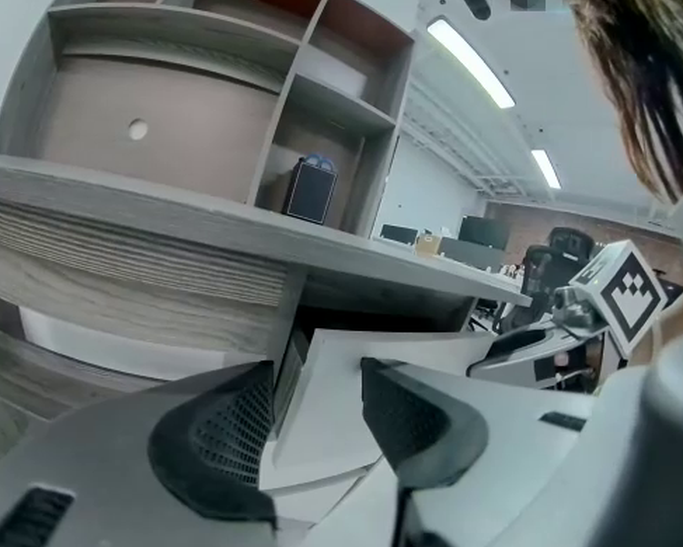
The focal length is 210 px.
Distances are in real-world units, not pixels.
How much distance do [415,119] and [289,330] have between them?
3.941 m

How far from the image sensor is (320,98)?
360mm

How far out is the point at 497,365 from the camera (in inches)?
6.15

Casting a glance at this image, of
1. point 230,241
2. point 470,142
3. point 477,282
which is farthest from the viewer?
point 470,142

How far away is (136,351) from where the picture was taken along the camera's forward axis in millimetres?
87

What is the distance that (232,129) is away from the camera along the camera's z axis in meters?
0.370

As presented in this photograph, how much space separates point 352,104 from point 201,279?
17.73 inches

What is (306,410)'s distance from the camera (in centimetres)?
10.9

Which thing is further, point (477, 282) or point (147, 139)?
point (147, 139)

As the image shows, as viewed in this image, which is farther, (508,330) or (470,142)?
(470,142)

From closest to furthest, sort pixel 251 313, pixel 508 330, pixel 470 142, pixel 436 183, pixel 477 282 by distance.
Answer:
pixel 251 313 < pixel 477 282 < pixel 508 330 < pixel 470 142 < pixel 436 183

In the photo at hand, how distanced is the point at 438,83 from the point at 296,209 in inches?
114.98

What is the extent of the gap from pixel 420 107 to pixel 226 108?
10.848 ft

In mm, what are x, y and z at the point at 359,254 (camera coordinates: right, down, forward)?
(7, -7, 81)

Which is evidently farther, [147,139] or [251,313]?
[147,139]

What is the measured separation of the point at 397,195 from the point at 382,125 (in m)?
3.444

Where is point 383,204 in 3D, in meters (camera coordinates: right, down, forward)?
(0.737, -1.188, 3.517)

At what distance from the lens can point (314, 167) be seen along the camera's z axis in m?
0.395

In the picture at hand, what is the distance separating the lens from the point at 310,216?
424 mm

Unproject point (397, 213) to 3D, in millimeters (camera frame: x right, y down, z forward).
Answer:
(1020, -1064, 3688)

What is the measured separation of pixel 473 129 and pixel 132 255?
392.2cm

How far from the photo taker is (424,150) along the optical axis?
3511mm

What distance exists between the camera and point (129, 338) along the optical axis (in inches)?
3.26
